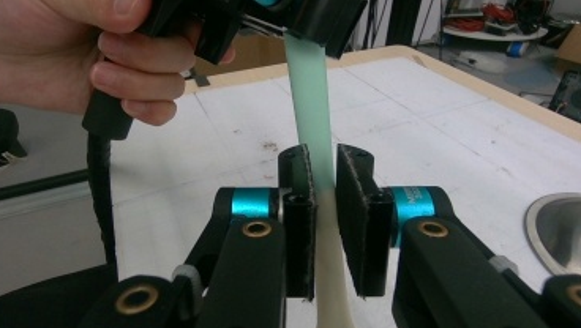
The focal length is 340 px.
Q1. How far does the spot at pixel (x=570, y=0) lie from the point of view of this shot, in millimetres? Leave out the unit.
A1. 2659

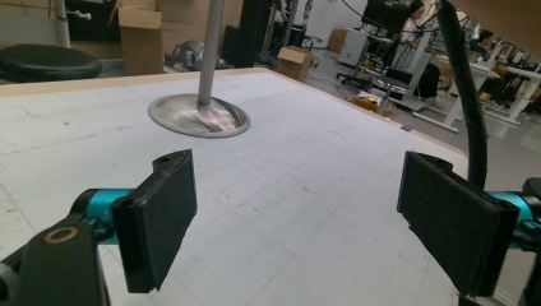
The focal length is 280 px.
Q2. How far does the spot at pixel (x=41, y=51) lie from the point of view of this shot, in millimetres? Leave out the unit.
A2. 1044

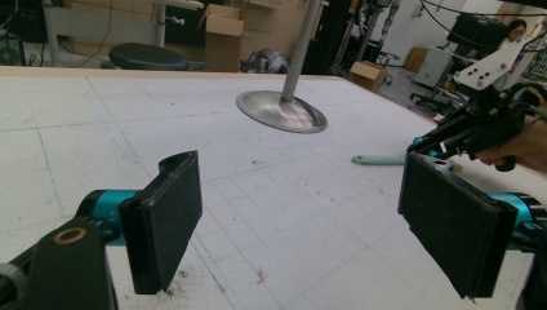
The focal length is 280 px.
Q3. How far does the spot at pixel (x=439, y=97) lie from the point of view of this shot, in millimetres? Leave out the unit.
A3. 3433

